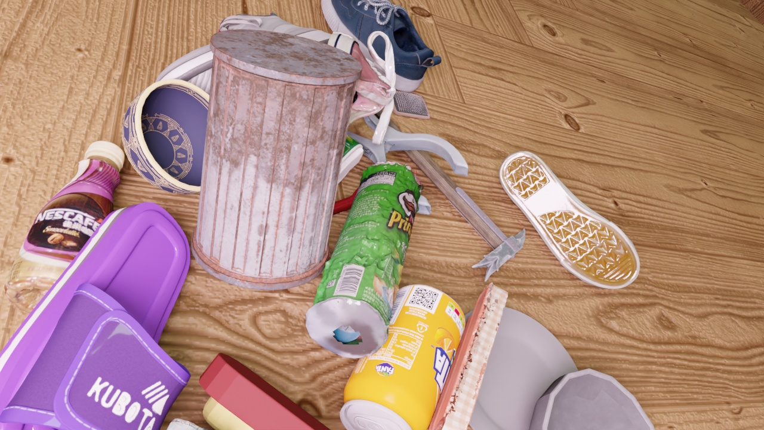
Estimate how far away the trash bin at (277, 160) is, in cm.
49.1
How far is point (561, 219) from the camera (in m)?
0.73
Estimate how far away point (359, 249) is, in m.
0.50
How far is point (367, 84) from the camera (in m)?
0.60
